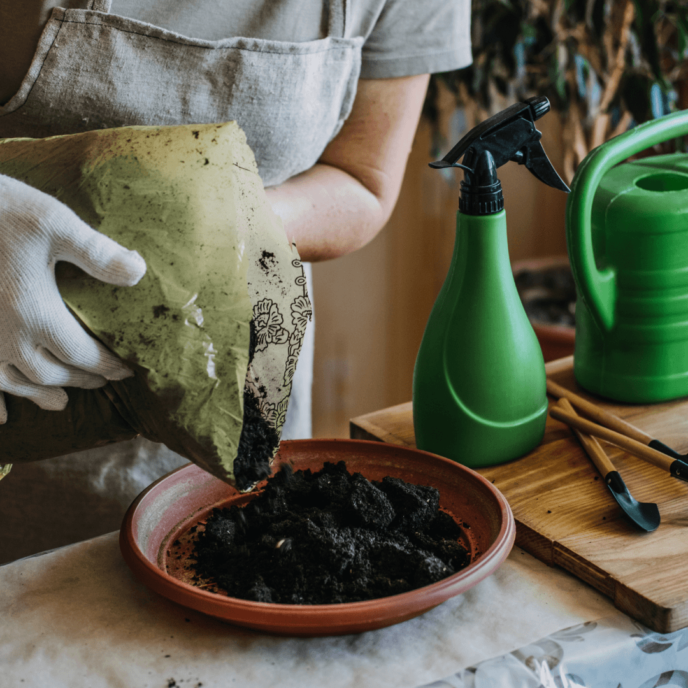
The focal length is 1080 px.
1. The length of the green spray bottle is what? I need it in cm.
28.2
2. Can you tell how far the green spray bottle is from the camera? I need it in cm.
85.1
